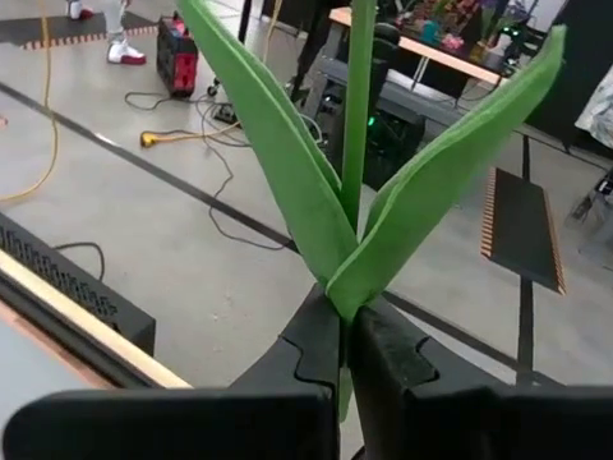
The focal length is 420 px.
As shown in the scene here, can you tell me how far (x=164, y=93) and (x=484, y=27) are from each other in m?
2.303

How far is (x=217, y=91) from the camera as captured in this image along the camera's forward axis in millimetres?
3422

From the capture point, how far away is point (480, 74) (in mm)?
2491

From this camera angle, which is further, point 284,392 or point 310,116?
point 310,116

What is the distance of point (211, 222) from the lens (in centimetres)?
210.1

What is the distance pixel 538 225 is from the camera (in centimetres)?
304.0

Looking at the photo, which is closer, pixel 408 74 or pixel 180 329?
pixel 180 329

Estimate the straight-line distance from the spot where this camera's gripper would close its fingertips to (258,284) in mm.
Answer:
1772

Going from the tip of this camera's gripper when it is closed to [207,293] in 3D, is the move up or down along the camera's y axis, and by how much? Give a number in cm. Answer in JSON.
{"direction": "down", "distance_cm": 24.4}

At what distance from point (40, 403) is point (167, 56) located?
3.599 m

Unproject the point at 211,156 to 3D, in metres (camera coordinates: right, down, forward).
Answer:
(-0.599, -0.462, 2.624)

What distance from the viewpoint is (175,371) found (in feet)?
4.673

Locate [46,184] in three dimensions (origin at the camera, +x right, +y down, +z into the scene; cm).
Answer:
(-127.1, -22.2, 201.1)

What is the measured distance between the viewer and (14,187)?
1.933m

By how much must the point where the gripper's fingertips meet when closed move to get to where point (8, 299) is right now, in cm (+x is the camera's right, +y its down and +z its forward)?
(-33.2, 5.6, 33.3)

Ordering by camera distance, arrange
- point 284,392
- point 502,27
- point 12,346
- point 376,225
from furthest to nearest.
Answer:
1. point 502,27
2. point 12,346
3. point 376,225
4. point 284,392

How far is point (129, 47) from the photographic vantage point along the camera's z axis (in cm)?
356.4

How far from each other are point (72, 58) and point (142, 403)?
393.8cm

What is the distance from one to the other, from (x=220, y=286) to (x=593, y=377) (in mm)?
1750

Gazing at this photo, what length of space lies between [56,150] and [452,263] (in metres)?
2.277

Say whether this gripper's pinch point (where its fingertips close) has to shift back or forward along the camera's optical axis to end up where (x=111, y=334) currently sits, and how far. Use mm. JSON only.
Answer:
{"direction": "forward", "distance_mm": 331}

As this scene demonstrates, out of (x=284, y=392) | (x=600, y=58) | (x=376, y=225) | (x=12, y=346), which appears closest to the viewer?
(x=284, y=392)

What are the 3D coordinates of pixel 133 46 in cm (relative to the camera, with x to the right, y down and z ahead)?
(-156.3, -165.3, 372.9)

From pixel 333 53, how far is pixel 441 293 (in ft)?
5.849

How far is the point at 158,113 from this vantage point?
2922 millimetres

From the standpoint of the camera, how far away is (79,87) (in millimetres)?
2895

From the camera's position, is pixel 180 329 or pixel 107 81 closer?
pixel 180 329
